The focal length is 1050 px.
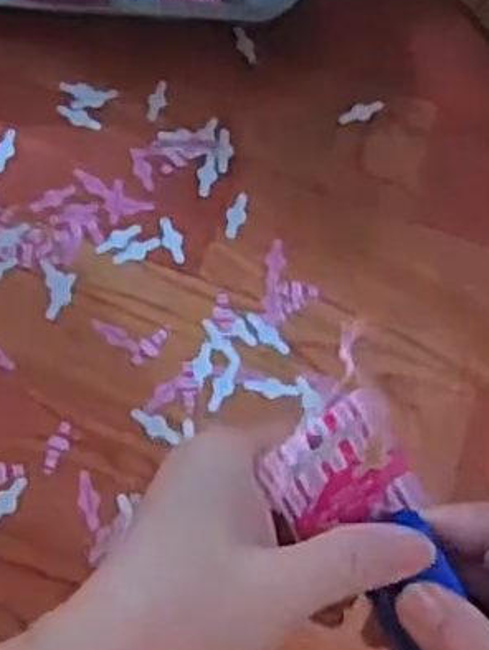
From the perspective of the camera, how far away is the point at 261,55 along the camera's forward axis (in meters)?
0.691

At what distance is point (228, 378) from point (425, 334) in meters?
0.123

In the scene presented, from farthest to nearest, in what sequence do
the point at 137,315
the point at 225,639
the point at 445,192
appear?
the point at 445,192 → the point at 137,315 → the point at 225,639

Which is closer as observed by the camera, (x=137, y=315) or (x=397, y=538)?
(x=397, y=538)

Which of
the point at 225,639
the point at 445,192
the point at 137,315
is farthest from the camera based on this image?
the point at 445,192

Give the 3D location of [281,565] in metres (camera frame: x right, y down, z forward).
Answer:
(0.011, 0.074, 0.339)

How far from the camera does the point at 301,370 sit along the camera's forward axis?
2.003 ft

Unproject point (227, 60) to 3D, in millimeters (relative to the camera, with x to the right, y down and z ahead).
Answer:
(-11, -175, 685)

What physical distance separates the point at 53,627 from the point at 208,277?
327mm

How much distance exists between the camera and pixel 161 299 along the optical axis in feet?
2.028

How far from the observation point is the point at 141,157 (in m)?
0.651

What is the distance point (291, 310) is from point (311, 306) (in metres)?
0.013

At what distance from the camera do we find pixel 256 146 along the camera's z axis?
0.671 meters

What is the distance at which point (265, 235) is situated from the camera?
64.5 cm

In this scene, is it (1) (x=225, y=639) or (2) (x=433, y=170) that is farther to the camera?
(2) (x=433, y=170)

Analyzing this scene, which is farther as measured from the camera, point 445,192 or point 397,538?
point 445,192

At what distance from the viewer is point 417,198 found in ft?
2.203

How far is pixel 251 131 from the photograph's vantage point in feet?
2.213

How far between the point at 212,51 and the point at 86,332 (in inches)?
8.43

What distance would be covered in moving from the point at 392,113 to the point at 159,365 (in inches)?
9.23

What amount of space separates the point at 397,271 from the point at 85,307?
0.627ft

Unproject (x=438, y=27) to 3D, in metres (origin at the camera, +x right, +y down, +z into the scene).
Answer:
(0.131, -0.202, 0.711)

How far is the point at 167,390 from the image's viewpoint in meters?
0.595
